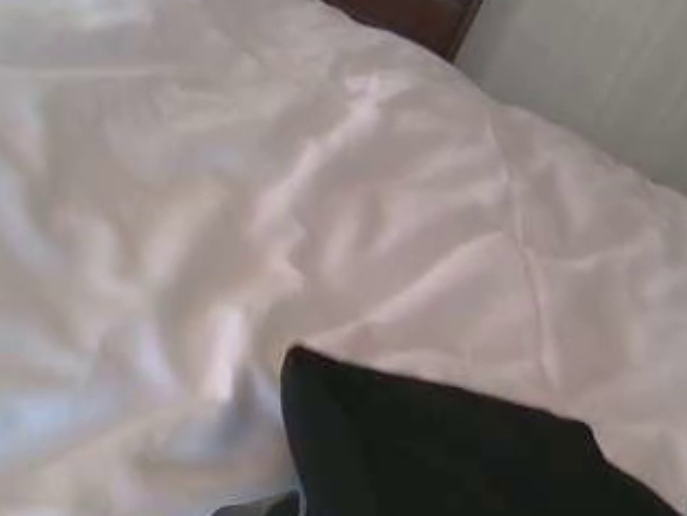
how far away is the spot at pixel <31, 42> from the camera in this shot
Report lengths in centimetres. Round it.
59 centimetres.
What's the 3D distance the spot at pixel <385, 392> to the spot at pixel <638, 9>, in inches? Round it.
130 inches.
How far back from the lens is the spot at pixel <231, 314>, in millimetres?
415 millimetres.
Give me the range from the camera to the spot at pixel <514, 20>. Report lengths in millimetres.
3379 millimetres.
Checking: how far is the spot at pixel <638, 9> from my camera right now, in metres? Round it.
3.32 metres.
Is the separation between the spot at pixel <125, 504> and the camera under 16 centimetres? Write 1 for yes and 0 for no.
0
